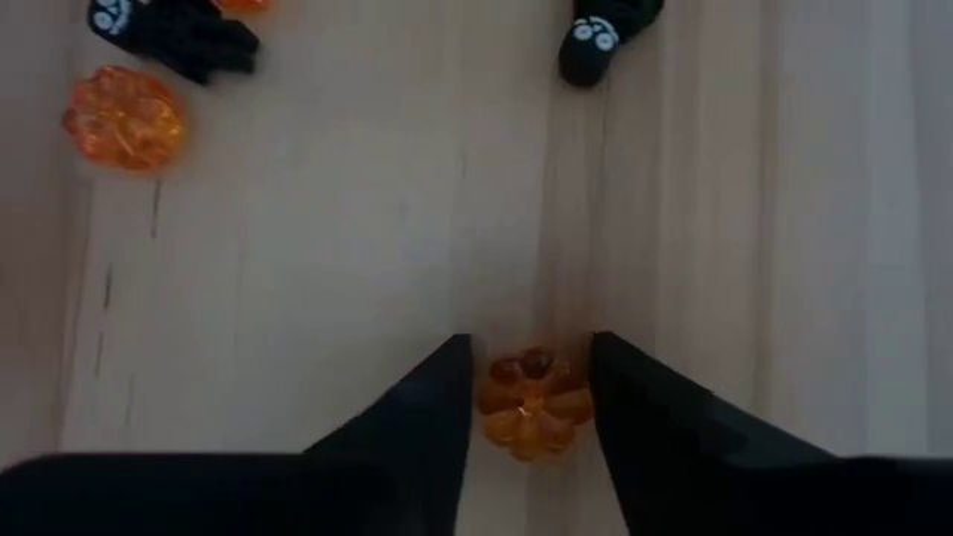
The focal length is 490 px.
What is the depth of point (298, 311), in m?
0.11
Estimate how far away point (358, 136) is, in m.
0.11
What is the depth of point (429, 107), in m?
0.11
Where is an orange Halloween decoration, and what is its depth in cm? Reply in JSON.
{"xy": [124, 124], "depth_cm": 11.1}
